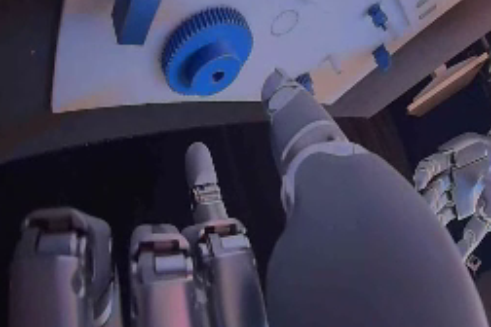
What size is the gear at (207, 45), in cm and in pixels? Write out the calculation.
Real span: about 4.7 cm
Edge pixels: (207, 10), (207, 96)
Span in the image = 96 - 10 = 86 px
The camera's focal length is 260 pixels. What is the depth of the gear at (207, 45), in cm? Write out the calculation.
Depth = focal length * real span / span in the image = 260 * 4.7 / 86 = 14.2 cm
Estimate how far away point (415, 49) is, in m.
0.40
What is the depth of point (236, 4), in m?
0.14
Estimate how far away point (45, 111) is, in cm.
13.3
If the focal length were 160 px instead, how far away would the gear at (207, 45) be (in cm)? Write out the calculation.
Depth = focal length * real span / span in the image = 160 * 4.7 / 86 = 8.7 cm
